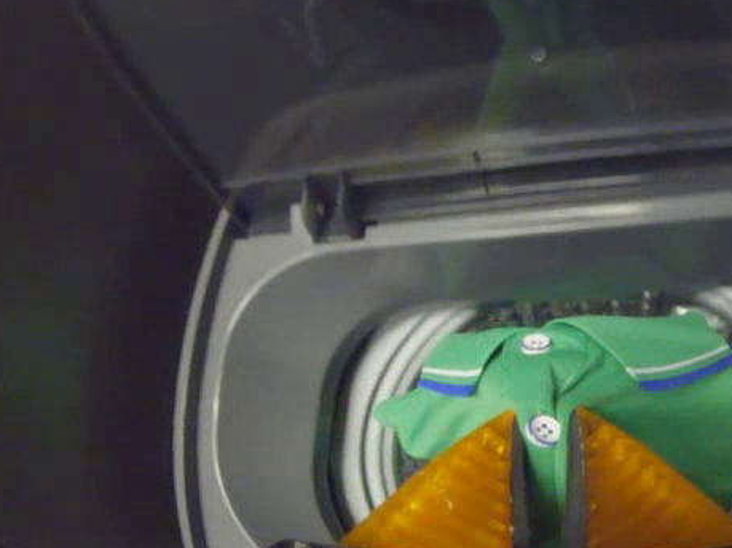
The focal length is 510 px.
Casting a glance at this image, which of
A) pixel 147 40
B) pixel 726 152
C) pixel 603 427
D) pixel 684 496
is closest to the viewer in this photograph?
pixel 684 496

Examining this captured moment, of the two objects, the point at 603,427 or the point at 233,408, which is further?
the point at 233,408

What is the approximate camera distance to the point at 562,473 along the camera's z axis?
0.377 ft

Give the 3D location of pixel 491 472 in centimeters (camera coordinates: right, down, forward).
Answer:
(2.6, 5.6, 11.4)

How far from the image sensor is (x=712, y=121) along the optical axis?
0.15 m

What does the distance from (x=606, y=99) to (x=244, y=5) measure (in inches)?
5.80

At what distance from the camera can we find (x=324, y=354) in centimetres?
26.0

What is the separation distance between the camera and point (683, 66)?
0.14 metres

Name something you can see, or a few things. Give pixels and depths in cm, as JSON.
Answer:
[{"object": "green shirt", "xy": [619, 394], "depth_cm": 13.4}]

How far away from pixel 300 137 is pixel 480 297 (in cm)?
11.7

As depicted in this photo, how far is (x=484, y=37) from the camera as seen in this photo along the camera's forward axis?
16.1 centimetres

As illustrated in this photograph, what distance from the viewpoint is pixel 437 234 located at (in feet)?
0.66

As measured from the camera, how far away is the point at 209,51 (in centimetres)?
19.4

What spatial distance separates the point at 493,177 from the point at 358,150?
0.201ft

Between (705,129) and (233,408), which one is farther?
(233,408)

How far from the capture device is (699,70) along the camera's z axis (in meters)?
0.14

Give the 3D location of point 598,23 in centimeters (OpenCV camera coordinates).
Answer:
(7.3, -9.8, 14.1)

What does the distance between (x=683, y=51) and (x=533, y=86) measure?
0.06m
